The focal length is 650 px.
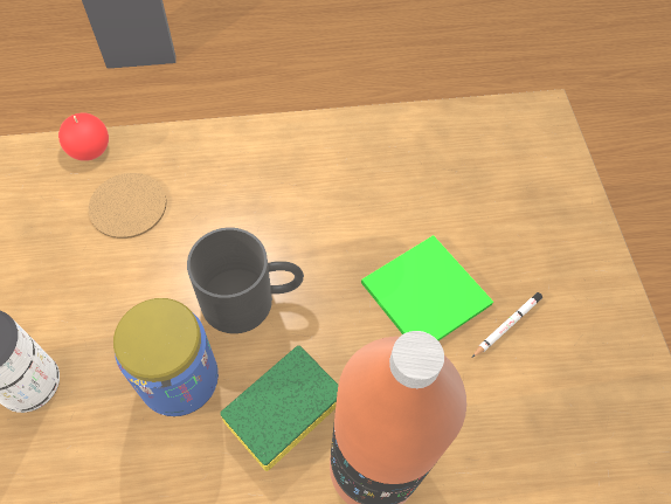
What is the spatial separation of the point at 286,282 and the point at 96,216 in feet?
0.824

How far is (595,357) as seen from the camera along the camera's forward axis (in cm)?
71.3

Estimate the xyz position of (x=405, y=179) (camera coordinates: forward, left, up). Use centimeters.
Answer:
(82.4, -8.8, 9.2)

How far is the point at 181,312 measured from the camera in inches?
23.36

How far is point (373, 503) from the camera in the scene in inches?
22.50

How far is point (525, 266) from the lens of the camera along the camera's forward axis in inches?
30.20

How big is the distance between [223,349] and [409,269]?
9.04 inches

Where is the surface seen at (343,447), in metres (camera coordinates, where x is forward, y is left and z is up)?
(0.482, -0.006, -0.146)

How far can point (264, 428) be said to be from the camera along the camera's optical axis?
629 millimetres

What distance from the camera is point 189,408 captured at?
2.126ft

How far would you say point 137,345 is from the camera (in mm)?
576

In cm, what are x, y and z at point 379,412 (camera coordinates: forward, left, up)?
(40.8, -2.7, -10.1)

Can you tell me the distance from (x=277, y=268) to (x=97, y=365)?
0.226 m

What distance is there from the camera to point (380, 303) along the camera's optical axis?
0.728 metres

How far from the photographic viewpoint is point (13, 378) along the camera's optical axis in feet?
1.931
